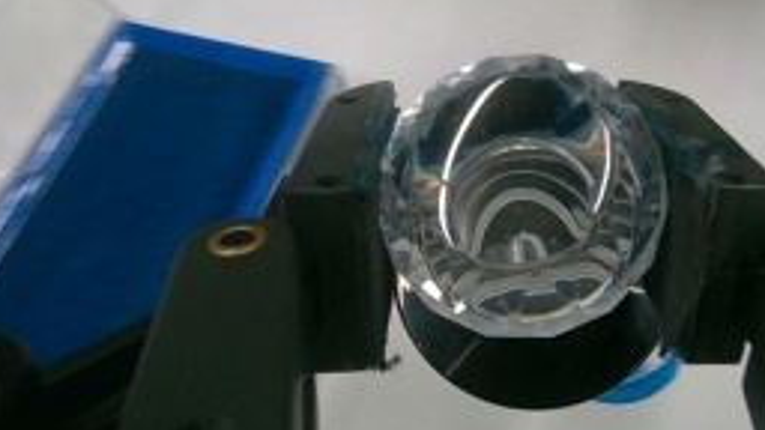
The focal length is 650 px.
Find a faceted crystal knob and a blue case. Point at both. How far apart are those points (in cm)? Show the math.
Faceted crystal knob: pixel (521, 186), depth: about 10.0 cm
Blue case: pixel (171, 141), depth: about 20.8 cm
Offset in the image plane: about 10.5 cm
Depth offset = 20.8 - 10.0 = 10.8 cm
Straight-line distance = sqrt(offset in the image plane^2 + depth offset^2) = sqrt(10.5^2 + 10.8^2) = 15.1 cm
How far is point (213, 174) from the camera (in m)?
0.201
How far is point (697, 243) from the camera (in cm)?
8.4
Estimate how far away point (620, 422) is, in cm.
17.3
